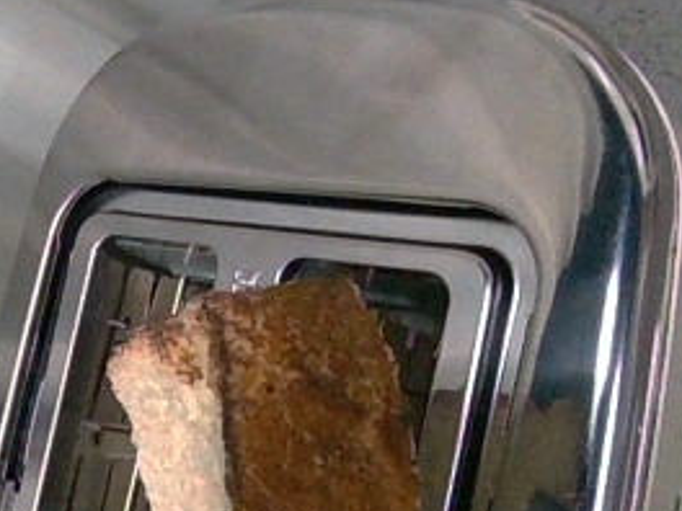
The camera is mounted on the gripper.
<question>The spot at [502, 507] vs the spot at [383, 107]: is the first one nearer the camera?</question>
<answer>yes</answer>
<question>What's the length of the vector from the spot at [662, 280] to the spot at [404, 153]?</question>
<answer>5.0 cm</answer>
<question>Depth to the spot at [554, 272], please.</question>
<answer>17.8 cm</answer>
